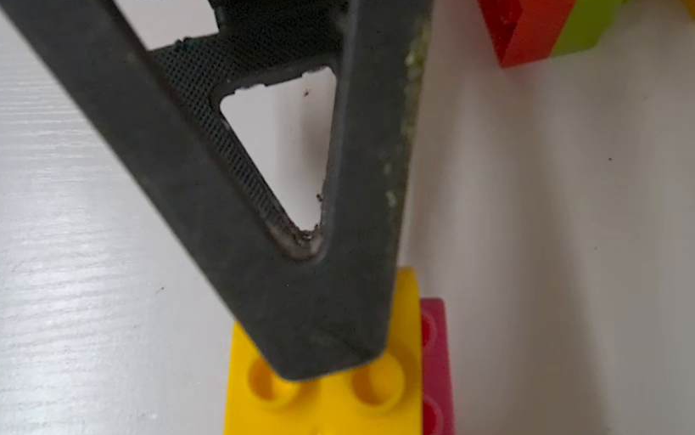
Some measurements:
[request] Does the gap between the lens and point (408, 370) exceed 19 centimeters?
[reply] no
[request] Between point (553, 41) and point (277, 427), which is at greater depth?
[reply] point (553, 41)
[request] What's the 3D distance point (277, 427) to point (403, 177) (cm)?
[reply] 4.0 centimeters
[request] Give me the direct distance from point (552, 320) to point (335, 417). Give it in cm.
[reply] 12.7 centimeters
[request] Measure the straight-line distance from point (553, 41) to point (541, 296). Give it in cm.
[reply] 8.9 centimeters
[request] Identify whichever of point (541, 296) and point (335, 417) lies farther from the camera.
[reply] point (541, 296)
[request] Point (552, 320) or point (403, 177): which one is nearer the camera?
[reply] point (403, 177)
